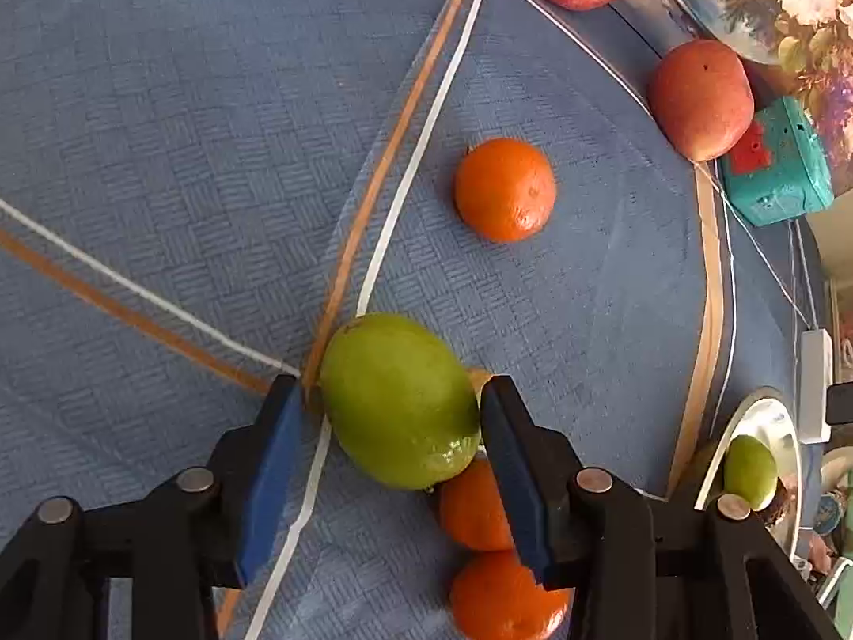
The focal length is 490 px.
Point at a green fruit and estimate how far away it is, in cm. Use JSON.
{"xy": [400, 401], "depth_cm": 10.9}
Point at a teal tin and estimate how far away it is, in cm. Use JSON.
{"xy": [779, 169], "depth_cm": 26.0}
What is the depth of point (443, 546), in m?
0.135
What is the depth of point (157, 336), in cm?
11.3
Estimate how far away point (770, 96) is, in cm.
28.6
